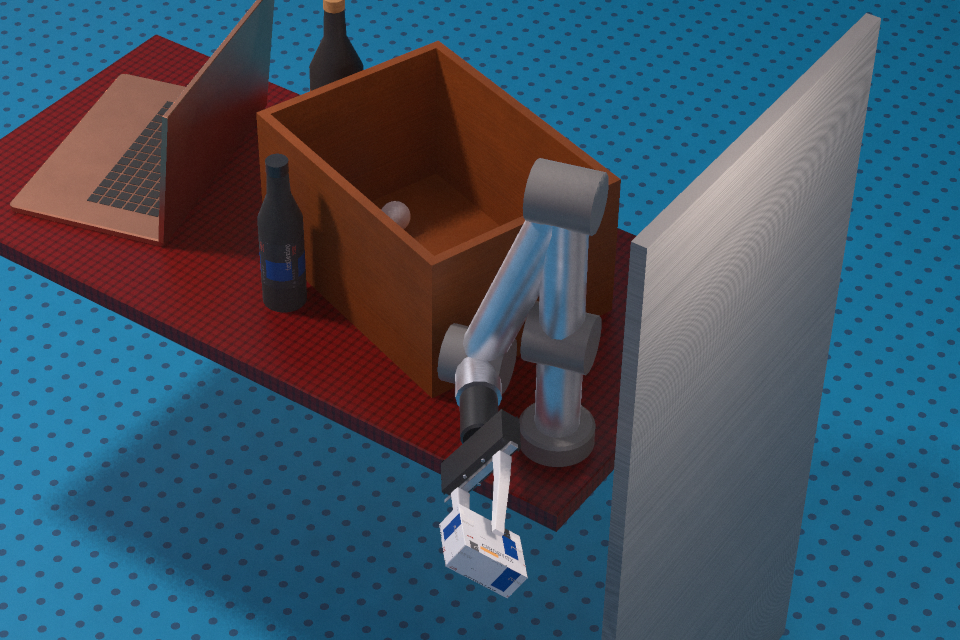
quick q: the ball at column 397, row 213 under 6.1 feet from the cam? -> no
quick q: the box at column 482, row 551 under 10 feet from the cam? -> yes
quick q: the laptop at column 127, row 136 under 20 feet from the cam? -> yes
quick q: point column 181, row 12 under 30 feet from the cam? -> yes
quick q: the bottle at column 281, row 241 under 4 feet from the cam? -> no
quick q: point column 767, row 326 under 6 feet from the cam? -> no
